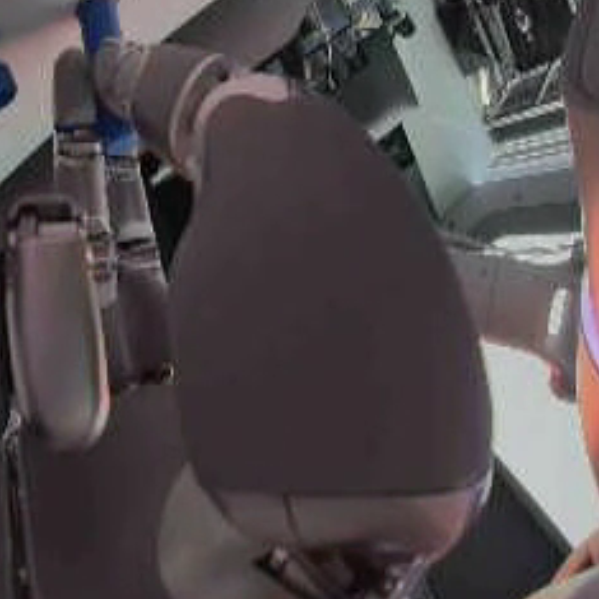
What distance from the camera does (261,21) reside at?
0.326m

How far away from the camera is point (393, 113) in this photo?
145.7 cm

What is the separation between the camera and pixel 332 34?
4.429 feet

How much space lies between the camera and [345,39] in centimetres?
141.7

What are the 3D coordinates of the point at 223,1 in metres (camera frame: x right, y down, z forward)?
(-0.047, -0.172, 0.204)

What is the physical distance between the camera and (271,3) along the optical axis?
0.291 metres

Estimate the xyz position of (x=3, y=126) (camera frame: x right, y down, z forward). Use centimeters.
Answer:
(-15.1, -6.5, 12.0)

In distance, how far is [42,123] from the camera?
156 mm

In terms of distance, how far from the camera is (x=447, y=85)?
2.621 metres

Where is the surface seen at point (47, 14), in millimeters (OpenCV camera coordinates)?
(-85, -78, 77)

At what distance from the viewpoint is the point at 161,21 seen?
0.157 m

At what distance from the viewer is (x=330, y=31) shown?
133.2cm
